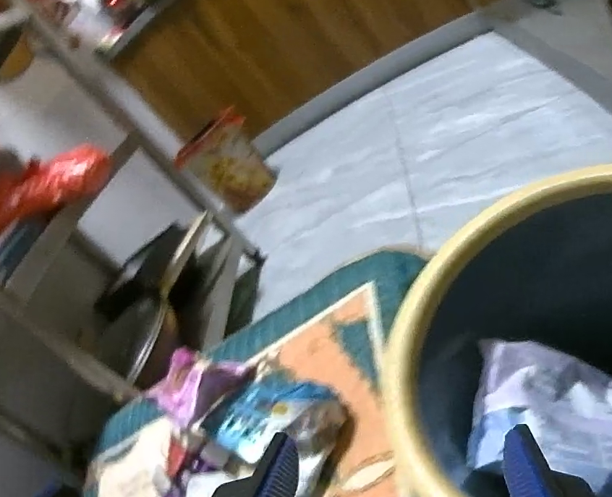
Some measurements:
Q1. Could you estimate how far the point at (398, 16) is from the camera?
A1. Looks like 141.9 cm.

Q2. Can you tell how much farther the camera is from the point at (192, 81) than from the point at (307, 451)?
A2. 134.9 cm farther.

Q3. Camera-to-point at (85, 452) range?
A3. Roughly 65.1 cm.

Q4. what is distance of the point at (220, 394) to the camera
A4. 37.8 cm.

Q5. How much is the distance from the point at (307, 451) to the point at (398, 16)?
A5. They're about 153.3 cm apart.

